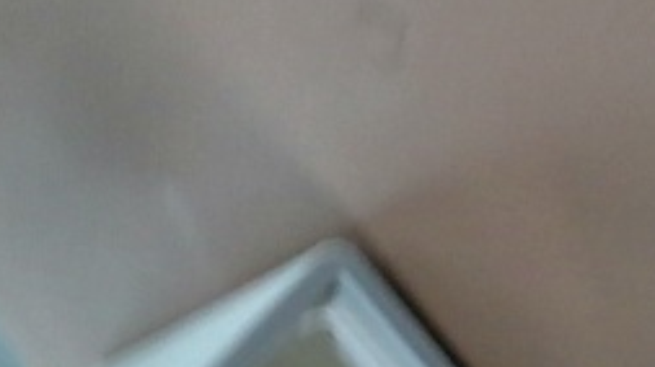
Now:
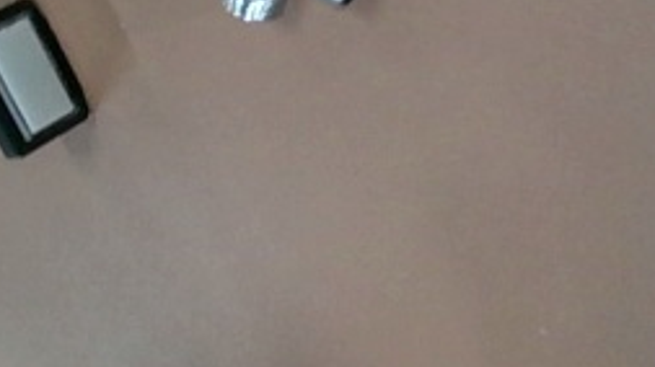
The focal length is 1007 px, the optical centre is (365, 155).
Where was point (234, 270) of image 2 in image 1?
out of view
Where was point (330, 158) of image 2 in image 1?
out of view
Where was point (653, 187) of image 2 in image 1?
out of view
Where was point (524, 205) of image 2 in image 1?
out of view
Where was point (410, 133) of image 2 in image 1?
out of view
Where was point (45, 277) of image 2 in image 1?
out of view
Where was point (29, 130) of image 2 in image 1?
out of view
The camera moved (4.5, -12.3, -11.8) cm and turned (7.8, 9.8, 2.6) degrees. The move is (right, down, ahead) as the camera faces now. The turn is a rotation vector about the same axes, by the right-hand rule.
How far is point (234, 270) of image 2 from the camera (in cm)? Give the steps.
In image 1: out of view, so can't triangulate
Depth ≈ 38.1 cm
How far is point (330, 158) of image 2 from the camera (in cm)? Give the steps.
In image 1: out of view, so can't triangulate
Depth ≈ 33.2 cm
